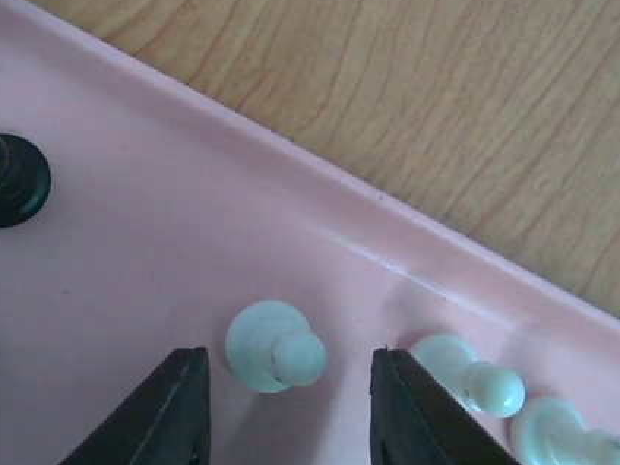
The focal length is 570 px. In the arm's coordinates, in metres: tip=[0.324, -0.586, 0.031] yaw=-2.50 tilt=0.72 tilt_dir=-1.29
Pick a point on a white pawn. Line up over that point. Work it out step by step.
White pawn: pixel (487, 388)
Where the gripper would land: (292, 385)
Offset right in the picture ~ 0.030 m
Offset up in the picture ~ 0.000 m
Picture right, in the arm's axes = (cos(yaw), sin(yaw)) = (cos(-2.50), sin(-2.50)) = (-0.801, -0.598)
Picture up, in the arm's axes = (-sin(yaw), cos(yaw)) = (0.598, -0.801)
Move = offset right * picture right + offset up * picture up = 0.030 * (-0.801, -0.598) + 0.000 * (0.598, -0.801) = (-0.024, -0.018) m
New position = tip + move = (0.324, -0.586) + (-0.024, -0.018) = (0.300, -0.604) m
Distance to move = sqrt((-0.024)**2 + (-0.018)**2) = 0.030 m
Lined up before moving (within 0.02 m)? 0.030 >= 0.02, so no
